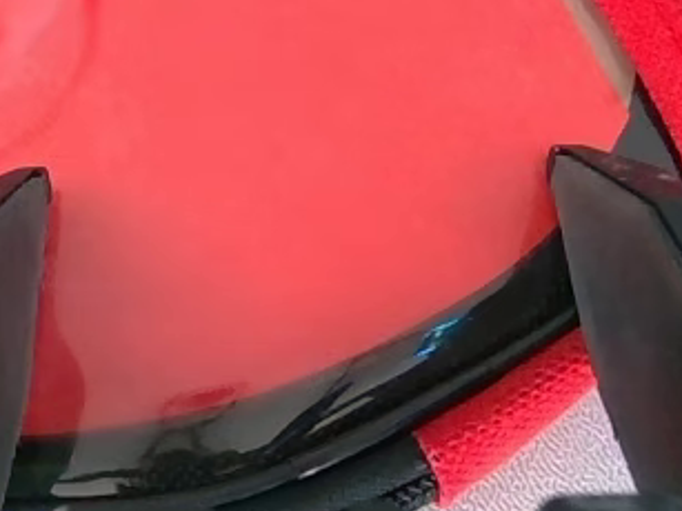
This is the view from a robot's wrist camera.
### Is the paddle @ (123, 67) less than 30 cm away from where the picture was taken? Return a boolean.
true

### Depth reading at the surface at (141, 394) in centimeters?
The surface at (141, 394) is at a depth of 12.5 cm.

### Where along the depth axis is the surface at (343, 109), counting from the camera in centimeters?
The range from the camera to the surface at (343, 109) is 14.3 cm.

### What is the distance between the camera and the surface at (109, 163) in centimeters?
Looking through the camera, the surface at (109, 163) is about 14.0 cm away.

